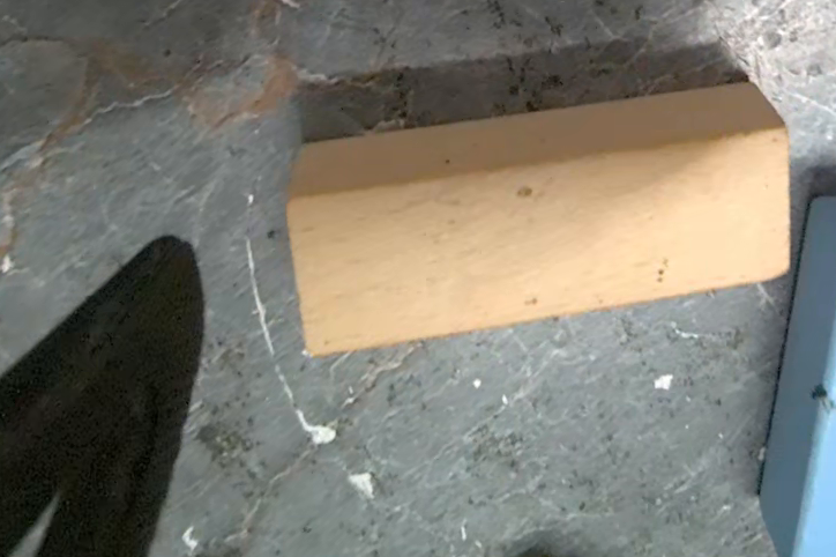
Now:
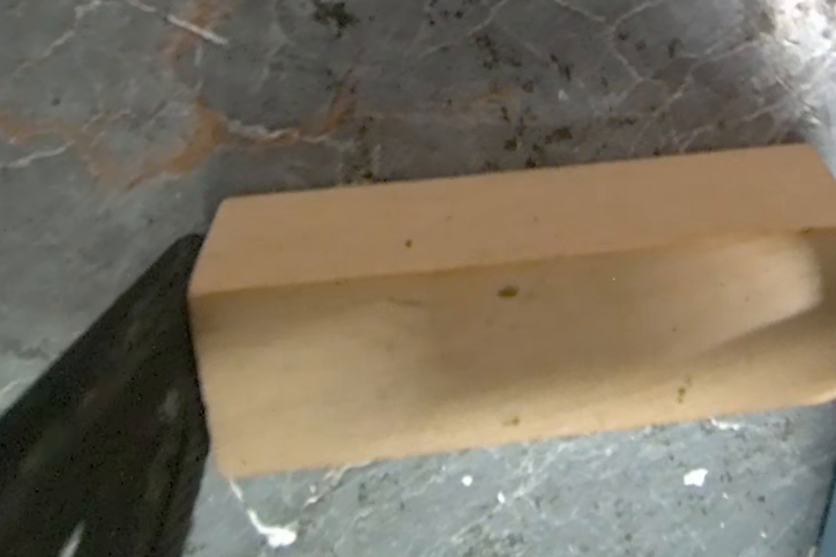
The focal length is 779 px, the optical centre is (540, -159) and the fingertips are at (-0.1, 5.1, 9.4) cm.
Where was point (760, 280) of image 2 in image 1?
[714, 176]
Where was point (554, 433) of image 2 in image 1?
[562, 313]
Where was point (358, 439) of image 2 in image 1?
[413, 320]
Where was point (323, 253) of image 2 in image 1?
[376, 163]
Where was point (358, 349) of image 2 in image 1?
[413, 242]
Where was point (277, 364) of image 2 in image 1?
[351, 257]
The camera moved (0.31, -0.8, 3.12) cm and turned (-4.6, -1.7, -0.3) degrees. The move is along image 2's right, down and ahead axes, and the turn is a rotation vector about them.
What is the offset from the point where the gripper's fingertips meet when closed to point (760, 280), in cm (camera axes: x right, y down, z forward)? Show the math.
Same point in image 1: (714, 176)
Lens distortion: small
Without the rotation = (714, 176) rotated by (4.6, 1.7, 0.3) degrees = (731, 107)
Parallax in y = 107 - 280 = -173 px
Pixels from centre = 107 - (-159) = 266 px
Depth = (focal length * move down - pixels from centre * move ahead) / parallax = (779 * (-0.8) - 266 * 3.12) / (-173) = (-623.2 - 829.92) / (-173) = -1453.12 / (-173) = 8.4 cm
Right of the camera ≈ 2.4 cm
Down from the camera ≈ 4.4 cm
Offset = (right, down, depth) - fingertips = (2.4, 4.4, 8.4) - (-0.1, 5.1, 9.4) = (2.5, -0.7, -1.0) cm
Would the fingertips close on that exact spot? maybe
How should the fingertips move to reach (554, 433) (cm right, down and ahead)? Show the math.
Same point in image 1: (562, 313)
Lens distortion: small
Without the rotation = (562, 313) rotated by (4.6, 1.7, 0.3) degrees = (582, 232)
Parallax in y = 232 - 433 = -201 px
Pixels from centre = 232 - (-159) = 391 px
Depth = (focal length * move down - pixels from centre * move ahead) / parallax = (779 * (-0.8) - 391 * 3.12) / (-201) = (-623.2 - 1219.92) / (-201) = -1843.12 / (-201) = 9.2 cm
Right of the camera ≈ 0.2 cm
Down from the camera ≈ 6.5 cm
Offset = (right, down, depth) - fingertips = (0.2, 6.5, 9.2) - (-0.1, 5.1, 9.4) = (0.3, 1.4, -0.2) cm
Would the fingertips close on that exact spot? maybe
